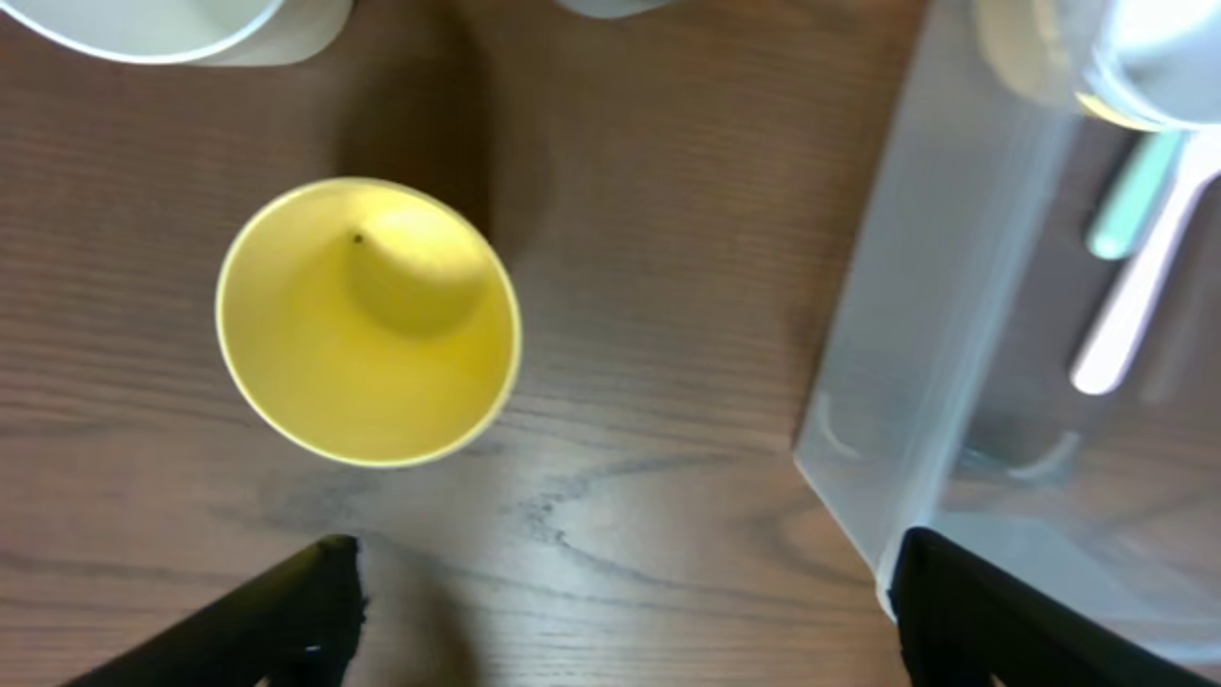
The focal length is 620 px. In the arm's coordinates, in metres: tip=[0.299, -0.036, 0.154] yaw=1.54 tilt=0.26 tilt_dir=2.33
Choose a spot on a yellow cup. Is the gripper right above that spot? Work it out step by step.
Yellow cup: pixel (371, 321)
Going straight down, the gripper lands at: (537, 320)
Gap right in the image ≈ -0.063 m
Gap up in the image ≈ 0.004 m
Image right, in the arm's axes = (cos(yaw), sin(yaw)) = (cos(1.54), sin(1.54)) = (0.031, 1.000)
Image up, in the arm's axes = (-sin(yaw), cos(yaw)) = (-1.000, 0.031)
Move = gap right × image right + gap up × image up = -0.063 × (0.031, 1.000) + 0.004 × (-1.000, 0.031) = (-0.006, -0.063) m
Target = tip + move = (0.299, -0.036) + (-0.006, -0.063) = (0.293, -0.099) m
Distance to move = √((-0.006)² + (-0.063)²) = 0.063 m
Lined up (within 0.02 m)? 0.063 ≥ 0.02, so no
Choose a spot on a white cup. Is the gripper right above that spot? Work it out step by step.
White cup: pixel (142, 31)
Going straight down, the gripper lands at: (537, 320)
Gap right in the image ≈ -0.099 m
Gap up in the image ≈ 0.090 m
Image right, in the arm's axes = (cos(yaw), sin(yaw)) = (cos(1.54), sin(1.54)) = (0.031, 1.000)
Image up, in the arm's axes = (-sin(yaw), cos(yaw)) = (-1.000, 0.031)
Move = gap right × image right + gap up × image up = -0.099 × (0.031, 1.000) + 0.090 × (-1.000, 0.031) = (-0.093, -0.096) m
Target = tip + move = (0.299, -0.036) + (-0.093, -0.096) = (0.206, -0.132) m
Distance to move = √((-0.093)² + (-0.096)²) = 0.134 m
Lined up (within 0.02 m)? 0.134 ≥ 0.02, so no
